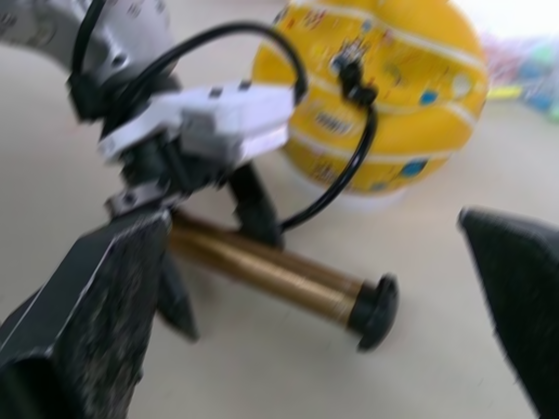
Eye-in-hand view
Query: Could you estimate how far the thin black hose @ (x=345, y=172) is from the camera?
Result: 26.8 centimeters
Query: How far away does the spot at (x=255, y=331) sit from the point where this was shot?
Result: 25.6 centimeters
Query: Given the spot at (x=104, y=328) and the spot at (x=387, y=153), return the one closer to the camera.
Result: the spot at (x=104, y=328)
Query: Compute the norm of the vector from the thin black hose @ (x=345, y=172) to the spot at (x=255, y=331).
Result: 11.2 centimeters
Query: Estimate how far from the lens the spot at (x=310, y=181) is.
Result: 33.8 centimeters
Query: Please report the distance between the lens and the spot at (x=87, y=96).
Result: 21.5 centimeters
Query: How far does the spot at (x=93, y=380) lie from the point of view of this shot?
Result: 6.4 centimeters
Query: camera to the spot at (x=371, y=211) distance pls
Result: 34.3 centimeters
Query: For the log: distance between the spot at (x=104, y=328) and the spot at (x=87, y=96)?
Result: 18.0 centimeters
